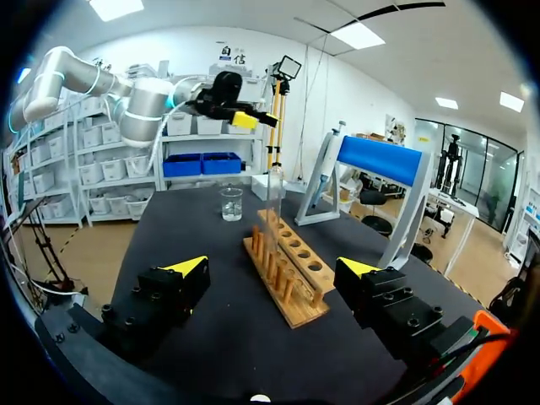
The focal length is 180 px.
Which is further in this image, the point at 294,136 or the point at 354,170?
the point at 354,170

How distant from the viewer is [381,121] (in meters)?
3.38

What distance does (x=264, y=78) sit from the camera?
174.1 centimetres

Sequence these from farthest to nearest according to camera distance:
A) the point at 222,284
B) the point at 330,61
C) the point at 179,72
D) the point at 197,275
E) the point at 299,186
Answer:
the point at 330,61 → the point at 179,72 → the point at 299,186 → the point at 222,284 → the point at 197,275

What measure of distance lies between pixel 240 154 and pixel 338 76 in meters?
2.33

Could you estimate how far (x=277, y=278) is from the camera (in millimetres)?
262

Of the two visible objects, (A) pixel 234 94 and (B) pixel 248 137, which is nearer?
(A) pixel 234 94

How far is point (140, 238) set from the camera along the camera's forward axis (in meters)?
0.37

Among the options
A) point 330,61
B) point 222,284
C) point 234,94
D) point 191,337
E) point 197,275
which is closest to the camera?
point 197,275

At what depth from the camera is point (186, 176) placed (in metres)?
1.68

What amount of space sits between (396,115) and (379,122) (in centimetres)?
95.0

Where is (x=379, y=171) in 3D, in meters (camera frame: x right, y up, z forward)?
(0.212, 0.051, 0.311)

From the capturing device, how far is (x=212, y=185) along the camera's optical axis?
2204 millimetres

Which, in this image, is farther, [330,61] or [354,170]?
[354,170]

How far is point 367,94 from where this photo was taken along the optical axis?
294.6cm

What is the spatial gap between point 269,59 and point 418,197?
2722 mm

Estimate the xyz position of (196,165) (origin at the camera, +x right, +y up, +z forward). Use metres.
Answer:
(-0.787, 0.318, 1.672)

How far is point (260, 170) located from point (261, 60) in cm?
165.6

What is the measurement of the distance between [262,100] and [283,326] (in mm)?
1978

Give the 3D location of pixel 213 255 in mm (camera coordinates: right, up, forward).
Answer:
(-131, -127, 361)

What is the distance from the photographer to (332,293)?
279 millimetres

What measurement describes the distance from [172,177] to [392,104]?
498.0 centimetres

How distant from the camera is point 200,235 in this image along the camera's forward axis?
1.386ft
